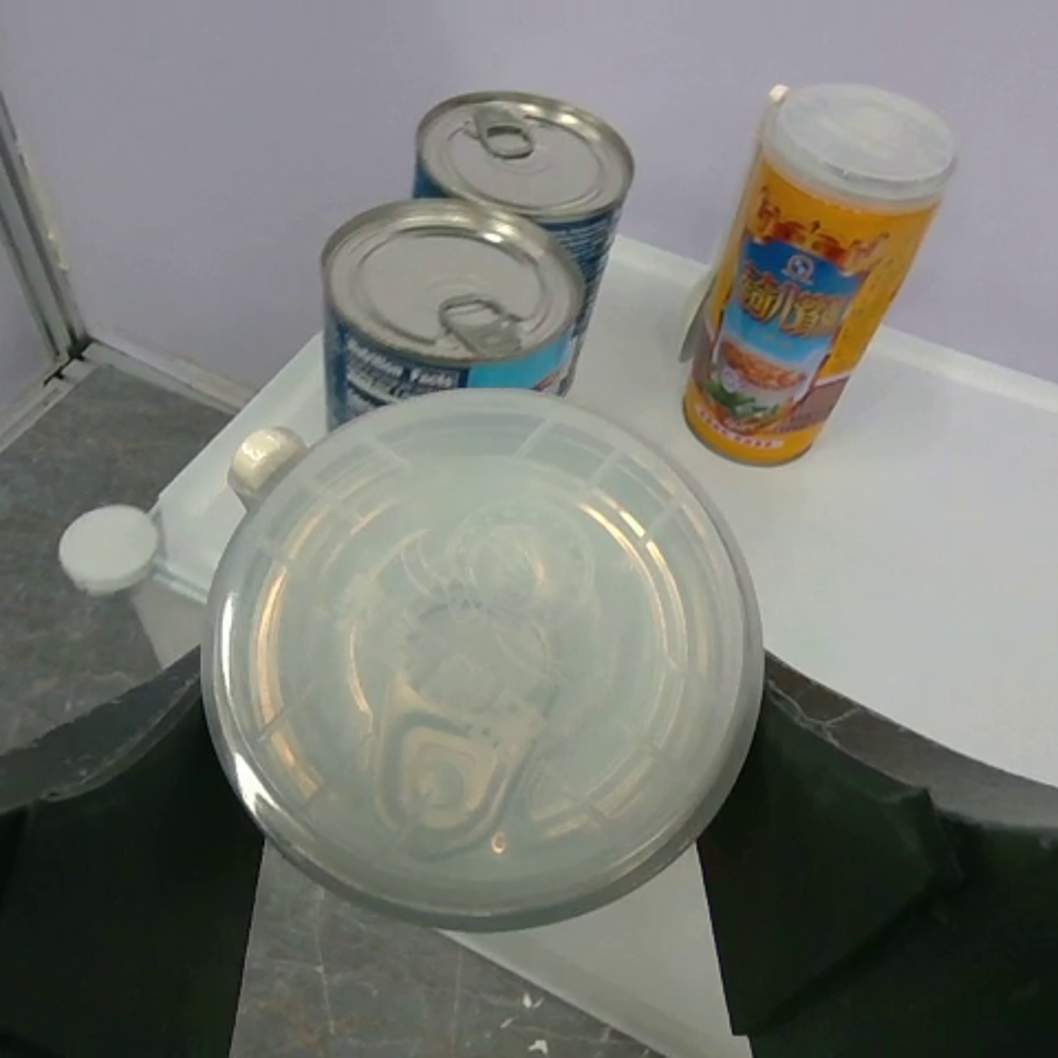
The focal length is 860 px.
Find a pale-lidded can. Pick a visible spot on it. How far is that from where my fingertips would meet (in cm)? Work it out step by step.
Where the fingertips would meet: at (480, 629), depth ≈ 14.9 cm
Pale-lidded can: at (481, 651), depth ≈ 10.1 cm
Forward = object depth − fingertip depth = 10.1 − 14.9 = -4.8 cm
Right of the fingertips ≈ 0.1 cm
Down from the fingertips ≈ -0.3 cm
Total distance = √(forward² + right² + down²) = √((-4.8)² + 0.1² + (-0.3)²) = 4.8 cm
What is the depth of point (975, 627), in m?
0.339
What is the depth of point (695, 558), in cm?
10.4
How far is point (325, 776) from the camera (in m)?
0.096
